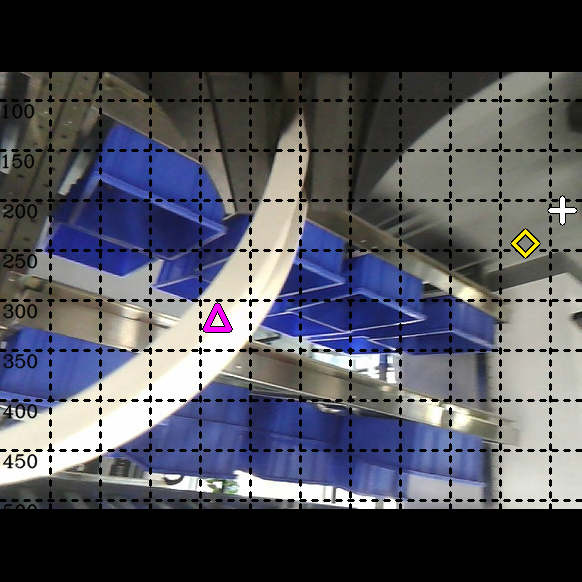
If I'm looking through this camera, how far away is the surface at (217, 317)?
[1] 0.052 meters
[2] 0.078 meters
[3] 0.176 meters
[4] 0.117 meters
2
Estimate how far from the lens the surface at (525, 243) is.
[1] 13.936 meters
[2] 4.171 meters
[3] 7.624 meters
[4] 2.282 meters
4
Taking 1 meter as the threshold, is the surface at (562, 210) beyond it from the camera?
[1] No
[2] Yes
2
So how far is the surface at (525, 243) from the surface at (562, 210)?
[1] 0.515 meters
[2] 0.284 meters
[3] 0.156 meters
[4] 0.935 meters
2
